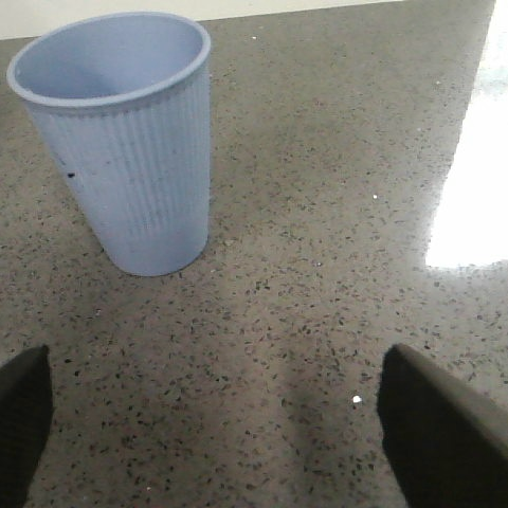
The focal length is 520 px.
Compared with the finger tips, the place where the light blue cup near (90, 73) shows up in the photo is higher.
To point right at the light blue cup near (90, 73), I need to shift 62 mm to the left and 59 mm up.
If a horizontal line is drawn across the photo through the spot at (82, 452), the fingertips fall above it.
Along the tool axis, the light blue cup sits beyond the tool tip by 166 mm.
